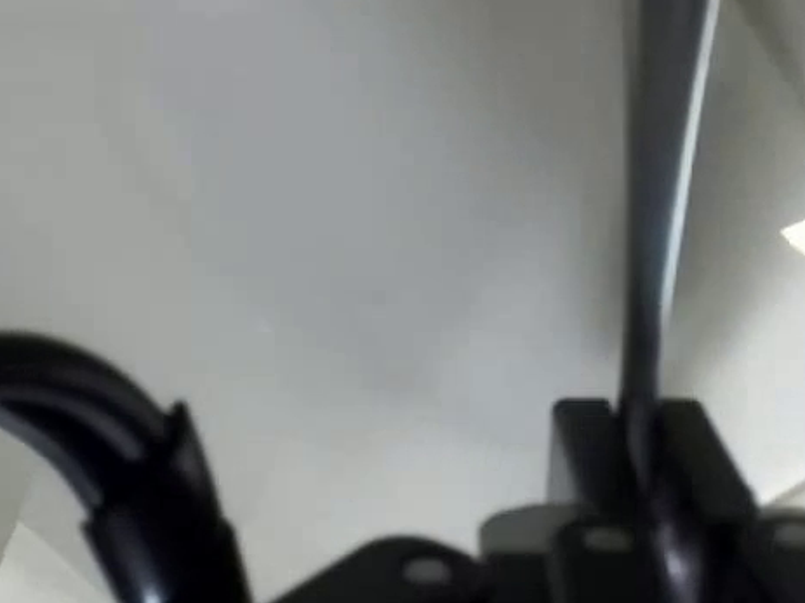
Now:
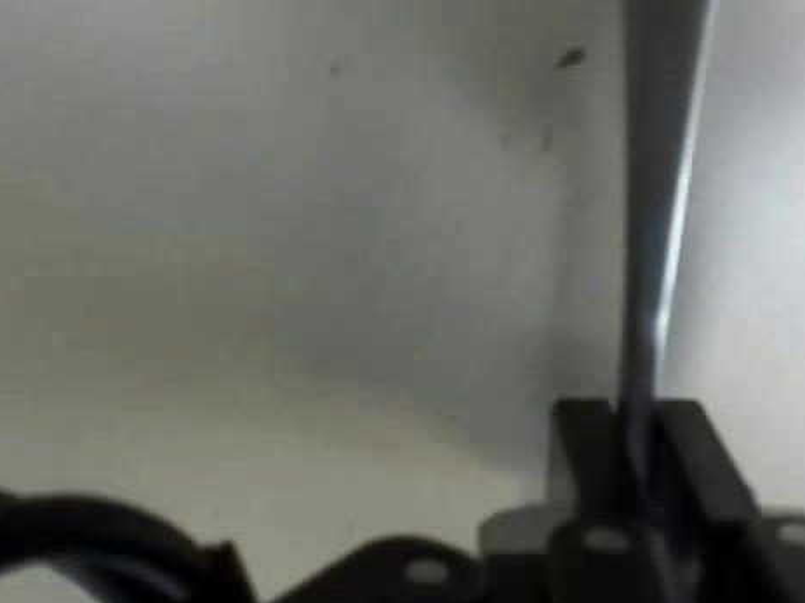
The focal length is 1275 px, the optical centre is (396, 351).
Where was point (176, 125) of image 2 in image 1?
out of view
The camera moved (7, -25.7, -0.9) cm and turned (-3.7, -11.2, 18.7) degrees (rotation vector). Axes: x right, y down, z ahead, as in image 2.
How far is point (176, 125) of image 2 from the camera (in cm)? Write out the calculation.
Match in image 1: out of view, so can't triangulate
Depth by eye ≈ 15.4 cm
